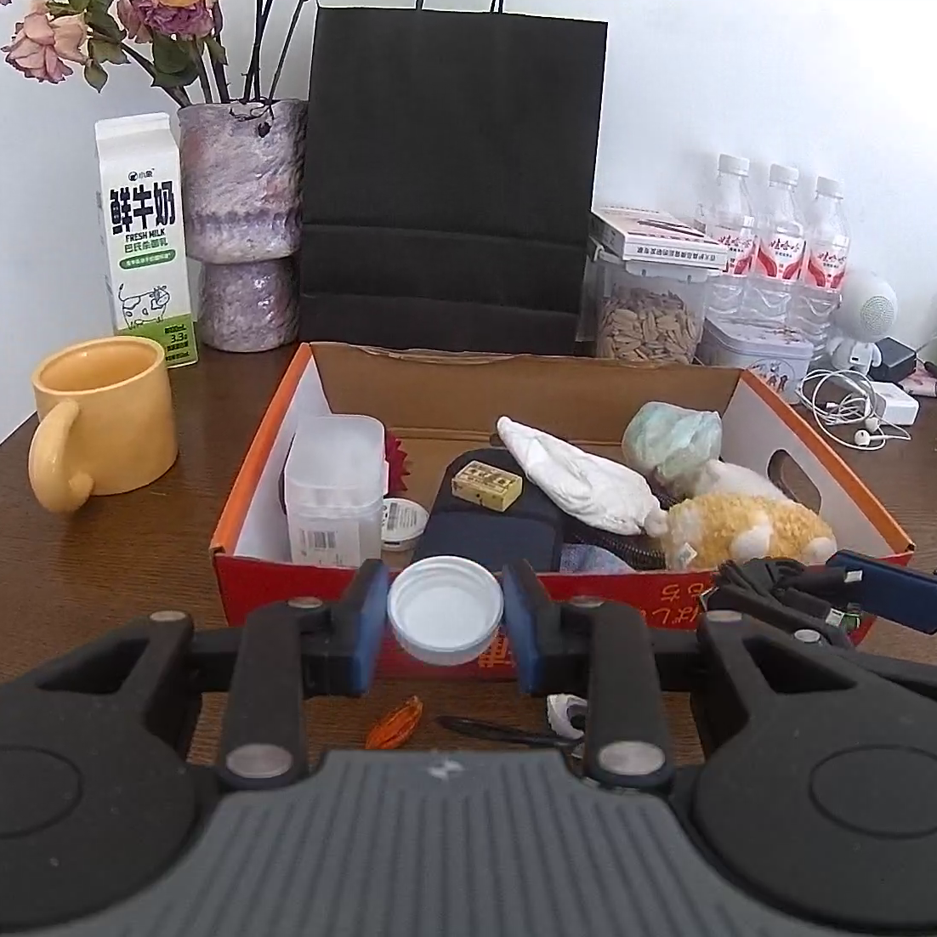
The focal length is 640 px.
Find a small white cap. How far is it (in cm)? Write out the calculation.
Position in the image: (443, 601)
Endpoints: (445, 555), (445, 665)
Apparent size = 665 − 555 = 110 px
Actual size ≈ 2.4 cm
Distance from the camera = focal length × actual size / apparent size = 640 × 2.4 / 110 = 14.0 cm
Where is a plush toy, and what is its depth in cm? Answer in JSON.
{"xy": [712, 528], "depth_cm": 27.8}
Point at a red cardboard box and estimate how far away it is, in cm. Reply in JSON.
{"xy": [443, 401], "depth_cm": 45.2}
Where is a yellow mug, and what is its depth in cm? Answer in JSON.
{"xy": [103, 394], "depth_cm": 34.3}
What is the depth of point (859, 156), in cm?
57.0
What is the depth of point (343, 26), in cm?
46.5
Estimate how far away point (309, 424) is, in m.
0.302
